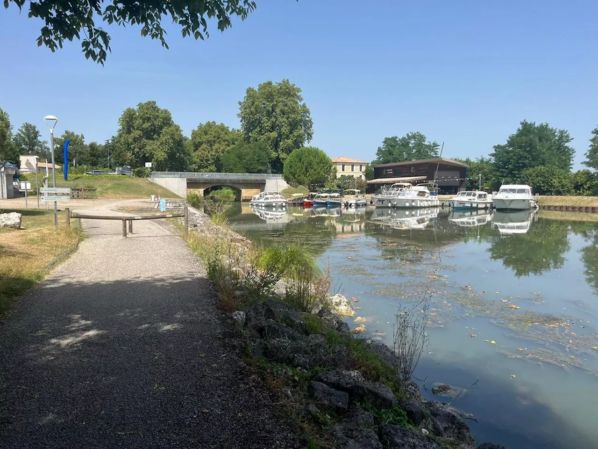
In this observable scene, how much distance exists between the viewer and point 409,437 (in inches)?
160

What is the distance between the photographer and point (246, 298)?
7766 millimetres

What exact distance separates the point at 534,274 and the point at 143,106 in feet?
232

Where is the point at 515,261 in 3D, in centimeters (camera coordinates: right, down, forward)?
(880, 149, 1833)

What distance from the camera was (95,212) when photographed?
27656 millimetres

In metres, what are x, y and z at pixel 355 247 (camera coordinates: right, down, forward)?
(2.71, 1.11, 21.72)

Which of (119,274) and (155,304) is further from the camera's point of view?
(119,274)

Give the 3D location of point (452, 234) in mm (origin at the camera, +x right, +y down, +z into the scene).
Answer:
(9574, 597, 28125)

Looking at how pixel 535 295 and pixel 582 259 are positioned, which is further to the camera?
pixel 582 259

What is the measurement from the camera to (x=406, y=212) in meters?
48.3

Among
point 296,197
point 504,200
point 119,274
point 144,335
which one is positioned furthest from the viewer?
point 296,197

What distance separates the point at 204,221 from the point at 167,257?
41.5ft

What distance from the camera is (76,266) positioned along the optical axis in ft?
35.2

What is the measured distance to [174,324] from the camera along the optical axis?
639 cm

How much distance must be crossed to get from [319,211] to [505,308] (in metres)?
40.2

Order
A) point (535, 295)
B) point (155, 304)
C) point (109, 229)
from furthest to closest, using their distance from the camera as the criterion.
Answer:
point (109, 229)
point (535, 295)
point (155, 304)

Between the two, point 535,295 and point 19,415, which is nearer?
point 19,415

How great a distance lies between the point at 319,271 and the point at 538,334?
565 centimetres

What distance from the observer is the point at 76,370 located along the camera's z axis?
4.80 meters

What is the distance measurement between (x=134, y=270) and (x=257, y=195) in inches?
1938

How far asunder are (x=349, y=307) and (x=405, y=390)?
477 cm

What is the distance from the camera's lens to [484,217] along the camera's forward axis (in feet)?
144

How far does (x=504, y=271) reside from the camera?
16016mm
